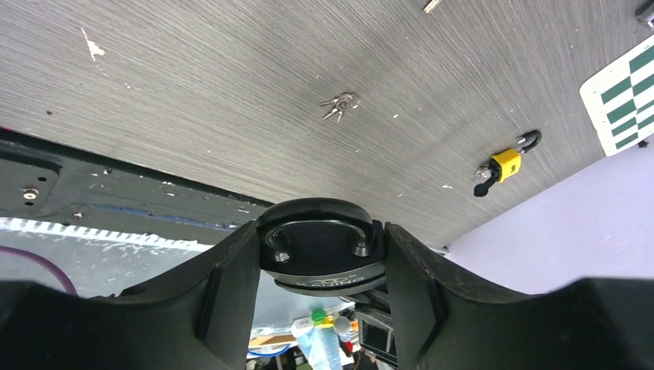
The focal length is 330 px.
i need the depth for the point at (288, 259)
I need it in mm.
144
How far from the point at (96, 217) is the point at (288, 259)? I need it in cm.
31.7
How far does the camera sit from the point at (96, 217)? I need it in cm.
35.9
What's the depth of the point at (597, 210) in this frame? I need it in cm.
67.3
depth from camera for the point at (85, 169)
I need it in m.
0.304
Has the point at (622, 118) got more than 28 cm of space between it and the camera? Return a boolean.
True
